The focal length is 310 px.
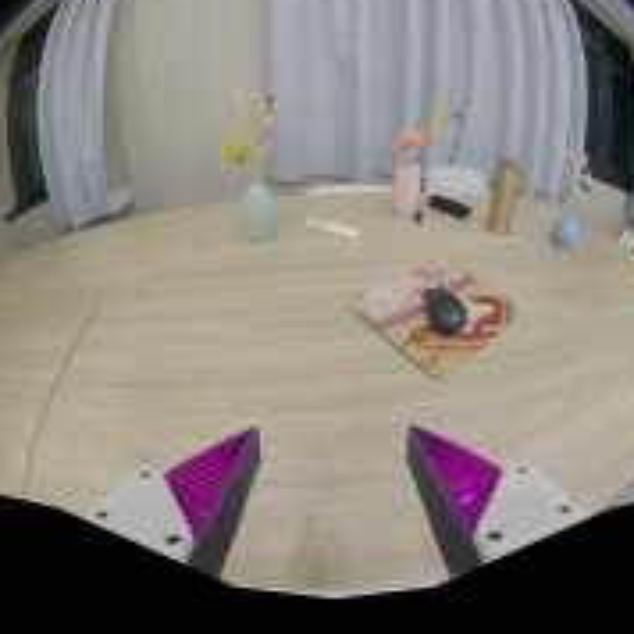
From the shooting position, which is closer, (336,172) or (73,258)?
(73,258)

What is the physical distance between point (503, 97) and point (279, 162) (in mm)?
1108

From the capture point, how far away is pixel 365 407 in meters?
0.35

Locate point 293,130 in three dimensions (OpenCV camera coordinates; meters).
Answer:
(-0.102, -0.741, 1.078)

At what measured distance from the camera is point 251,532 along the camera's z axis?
24.4 cm

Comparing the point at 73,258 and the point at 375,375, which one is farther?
the point at 73,258

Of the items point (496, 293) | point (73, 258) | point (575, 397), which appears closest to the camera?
point (575, 397)

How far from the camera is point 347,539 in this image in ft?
0.78

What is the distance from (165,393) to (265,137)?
1.10 metres

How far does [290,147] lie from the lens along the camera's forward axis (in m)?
1.13

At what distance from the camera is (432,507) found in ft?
0.33

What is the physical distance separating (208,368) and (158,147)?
3.930ft

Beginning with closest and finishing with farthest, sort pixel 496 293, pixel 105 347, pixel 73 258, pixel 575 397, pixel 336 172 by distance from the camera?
pixel 575 397, pixel 105 347, pixel 496 293, pixel 73 258, pixel 336 172

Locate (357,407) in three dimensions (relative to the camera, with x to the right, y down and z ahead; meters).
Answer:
(0.047, 0.107, 0.355)

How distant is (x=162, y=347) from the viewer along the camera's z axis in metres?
0.44

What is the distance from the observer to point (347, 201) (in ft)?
2.84

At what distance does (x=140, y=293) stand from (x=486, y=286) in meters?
0.67

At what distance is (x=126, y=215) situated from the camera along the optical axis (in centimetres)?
126.6

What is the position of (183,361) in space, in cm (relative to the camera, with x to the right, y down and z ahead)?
(-19.3, 6.4, 41.8)

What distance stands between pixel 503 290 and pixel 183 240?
73.8 cm

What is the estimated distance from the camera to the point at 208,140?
111.5 cm

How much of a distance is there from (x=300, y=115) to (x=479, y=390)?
3.811 feet

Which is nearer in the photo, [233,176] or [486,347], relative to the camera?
[486,347]
